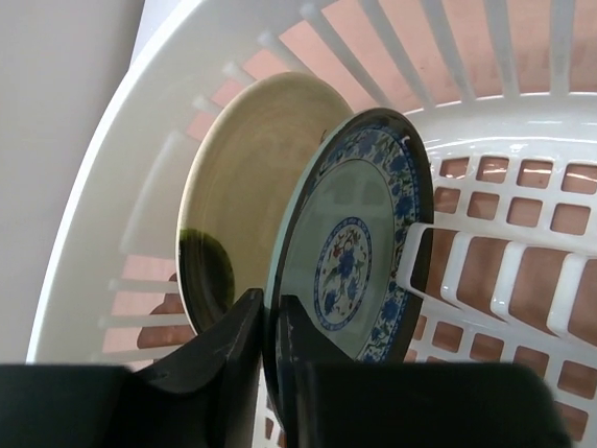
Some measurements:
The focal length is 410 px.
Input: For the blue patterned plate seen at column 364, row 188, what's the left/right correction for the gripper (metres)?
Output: Right 0.041 metres.
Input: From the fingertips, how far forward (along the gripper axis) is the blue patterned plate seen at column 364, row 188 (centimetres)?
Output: 6.0 centimetres.
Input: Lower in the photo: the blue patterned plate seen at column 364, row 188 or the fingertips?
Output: The fingertips.
